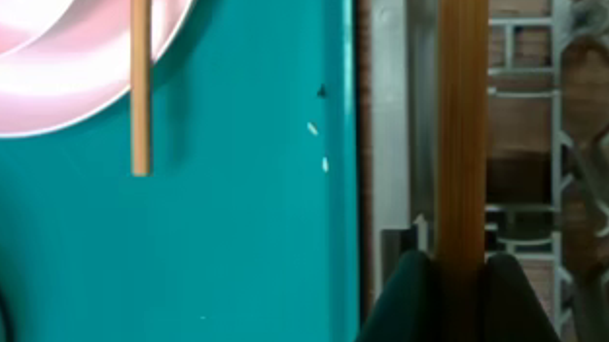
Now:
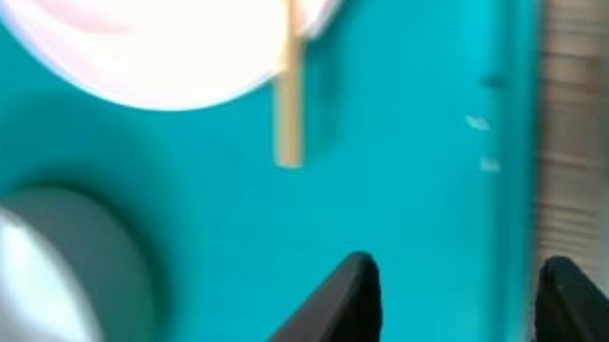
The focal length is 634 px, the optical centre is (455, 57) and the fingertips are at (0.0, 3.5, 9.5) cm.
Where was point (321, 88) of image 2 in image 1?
[172, 109]
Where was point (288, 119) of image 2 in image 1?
[139, 133]
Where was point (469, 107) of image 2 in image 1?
[306, 116]
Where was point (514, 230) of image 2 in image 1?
[347, 221]
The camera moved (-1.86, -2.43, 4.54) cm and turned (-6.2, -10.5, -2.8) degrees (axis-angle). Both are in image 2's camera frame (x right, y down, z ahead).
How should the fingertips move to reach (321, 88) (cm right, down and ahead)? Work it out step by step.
Match in image 1: (172, 109)
Lens distortion: small
Without the rotation = (172, 109) rotated by (6.2, 10.5, 2.8) degrees = (302, 29)
Shift in y = 29 - 88 = -59 px
Pixels from centre = 29 - 57 = -28 px
Depth = (focal length * move down - pixels from centre * move ahead) / shift = (634 * (-2.43) - (-28) * 4.54) / (-59) = (-1540.62 - (-127.12)) / (-59) = -1413.5 / (-59) = 24.0 cm
Right of the camera = (x - centre x) * depth / focal length = (321 - 455) * 24.0 / 634 = -5.1 cm
Down from the camera = (y - centre y) * depth / focal length = (88 - 57) * 24.0 / 634 = 1.2 cm
Offset = (right, down, depth) - fingertips = (-5.1, 1.2, 24.0) - (0.0, 3.5, 9.5) = (-5.1, -2.3, 14.5) cm
Between the fingers? no
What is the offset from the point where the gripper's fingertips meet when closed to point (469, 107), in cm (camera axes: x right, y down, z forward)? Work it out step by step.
Match in image 1: (306, 116)
Lens distortion: small
Without the rotation = (306, 116) rotated by (6.2, 10.5, 2.8) degrees = (424, 42)
Shift in y = 42 - 107 = -65 px
Pixels from centre = 42 - 57 = -15 px
Depth = (focal length * move down - pixels from centre * move ahead) / shift = (634 * (-2.43) - (-15) * 4.54) / (-65) = (-1540.62 - (-68.1)) / (-65) = -1472.52 / (-65) = 22.7 cm
Right of the camera = (x - centre x) * depth / focal length = (469 - 455) * 22.7 / 634 = 0.5 cm
Down from the camera = (y - centre y) * depth / focal length = (107 - 57) * 22.7 / 634 = 1.8 cm
Offset = (right, down, depth) - fingertips = (0.5, 1.8, 22.7) - (0.0, 3.5, 9.5) = (0.5, -1.7, 13.2) cm
Between the fingers? no
